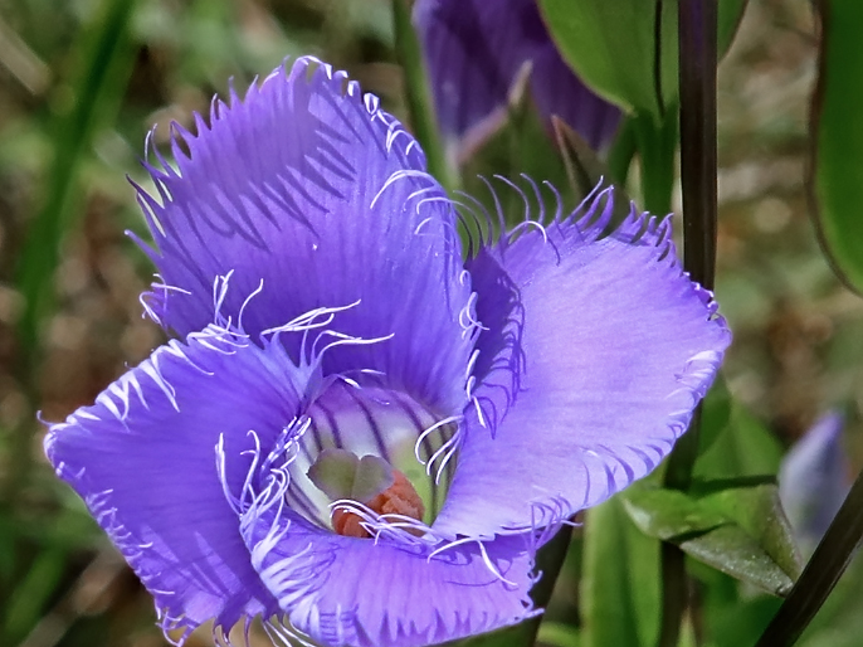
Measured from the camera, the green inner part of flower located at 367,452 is 12 cm away.
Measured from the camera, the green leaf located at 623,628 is 14 cm away.
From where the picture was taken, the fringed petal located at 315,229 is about 11 cm away.
